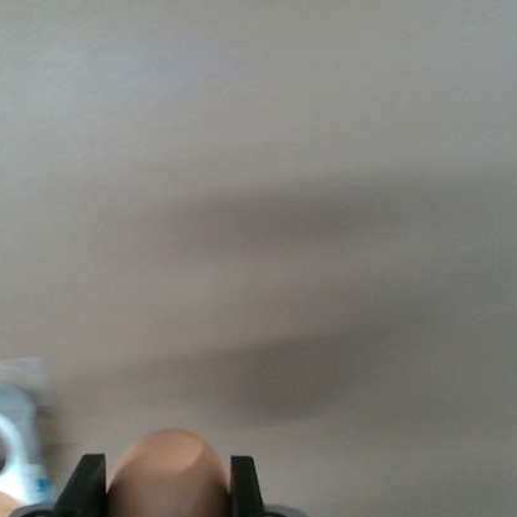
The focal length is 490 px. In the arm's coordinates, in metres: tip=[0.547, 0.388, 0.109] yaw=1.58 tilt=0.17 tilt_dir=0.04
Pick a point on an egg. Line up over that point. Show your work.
Egg: pixel (168, 487)
Where the gripper would land: (169, 483)
Error right in the image ≈ 0.000 m
Error up in the image ≈ 0.010 m
Image right, in the arm's axes = (cos(yaw), sin(yaw)) = (cos(1.58), sin(1.58)) = (-0.009, 1.000)
Image up, in the arm's axes = (-sin(yaw), cos(yaw)) = (-1.000, -0.009)
Move = error right * image right + error up * image up = 0.000 * (-0.009, 1.000) + 0.010 * (-1.000, -0.009) = (-0.010, 0.000) m
Target = tip + move = (0.547, 0.388) + (-0.010, 0.000) = (0.537, 0.388) m
Length of the move = sqrt((-0.010)^2 + 0.000^2) = 0.010 m
Lined up before moving (within 0.02 m)? 0.010 < 0.02, so yes
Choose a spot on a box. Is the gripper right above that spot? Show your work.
Box: pixel (30, 436)
Where the gripper would land: (169, 483)
Error right in the image ≈ -0.082 m
Error up in the image ≈ -0.040 m (as if seen from straight overhead; perspective puts the point's pixel above the landing spot)
Image right, in the arm's axes = (cos(yaw), sin(yaw)) = (cos(1.58), sin(1.58)) = (-0.009, 1.000)
Image up, in the arm's axes = (-sin(yaw), cos(yaw)) = (-1.000, -0.009)
Move = error right * image right + error up * image up = -0.082 * (-0.009, 1.000) + (-0.040) * (-1.000, -0.009) = (0.041, -0.082) m
Target = tip + move = (0.547, 0.388) + (0.041, -0.082) = (0.588, 0.306) m
Length of the move = sqrt(0.041^2 + (-0.082)^2) = 0.092 m
Lined up (within 0.02 m)? 0.092 >= 0.02, so no
